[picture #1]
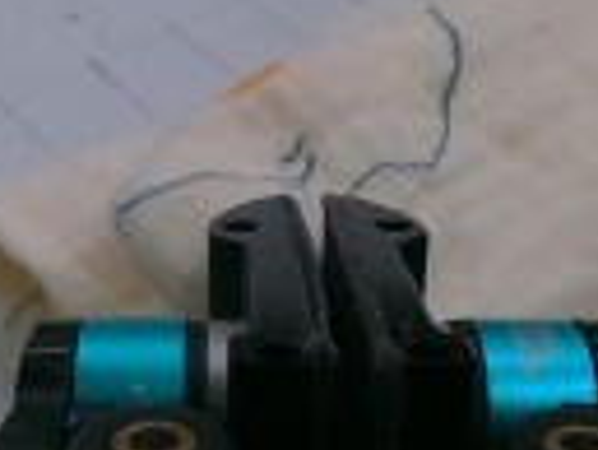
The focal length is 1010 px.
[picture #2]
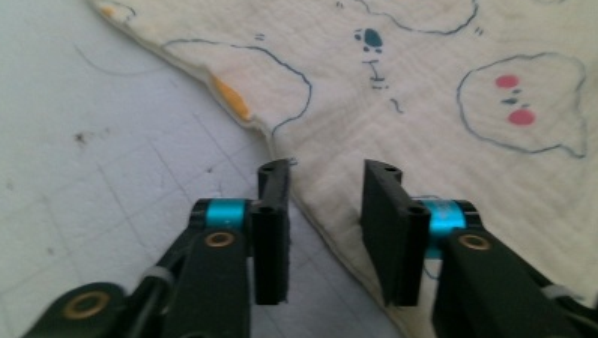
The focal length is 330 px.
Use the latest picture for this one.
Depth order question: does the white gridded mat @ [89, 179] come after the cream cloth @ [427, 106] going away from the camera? Nope
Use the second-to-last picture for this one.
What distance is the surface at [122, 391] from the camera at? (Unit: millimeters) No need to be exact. About 82 millimeters from the camera.
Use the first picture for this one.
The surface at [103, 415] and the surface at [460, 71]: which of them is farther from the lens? I'd go with the surface at [460, 71].
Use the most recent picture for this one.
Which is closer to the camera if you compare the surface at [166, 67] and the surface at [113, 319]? The surface at [113, 319] is closer.
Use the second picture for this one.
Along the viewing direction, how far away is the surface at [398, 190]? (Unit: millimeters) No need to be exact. Its depth is about 80 millimeters.
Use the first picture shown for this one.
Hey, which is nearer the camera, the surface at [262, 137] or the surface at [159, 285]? Pretty sure it's the surface at [159, 285].
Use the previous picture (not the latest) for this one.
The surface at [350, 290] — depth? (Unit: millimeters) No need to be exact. 90 millimeters, roughly.
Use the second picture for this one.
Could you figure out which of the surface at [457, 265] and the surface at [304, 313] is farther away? Looks like the surface at [304, 313].
